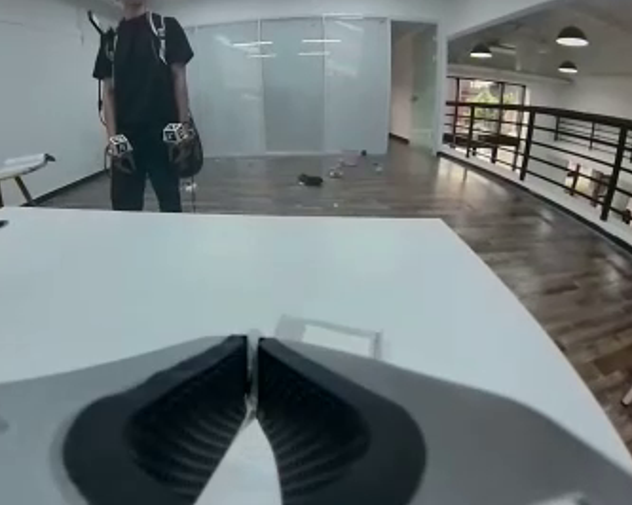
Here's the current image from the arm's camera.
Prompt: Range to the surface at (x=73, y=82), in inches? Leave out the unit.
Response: 88.2

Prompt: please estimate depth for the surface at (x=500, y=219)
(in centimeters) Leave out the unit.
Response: 222.3

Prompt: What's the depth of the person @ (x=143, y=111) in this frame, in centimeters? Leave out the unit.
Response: 100.6

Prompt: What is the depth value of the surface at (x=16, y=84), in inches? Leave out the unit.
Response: 58.8

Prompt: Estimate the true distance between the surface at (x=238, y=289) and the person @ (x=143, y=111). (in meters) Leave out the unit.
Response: 1.192

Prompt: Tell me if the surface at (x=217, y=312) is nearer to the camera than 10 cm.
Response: no

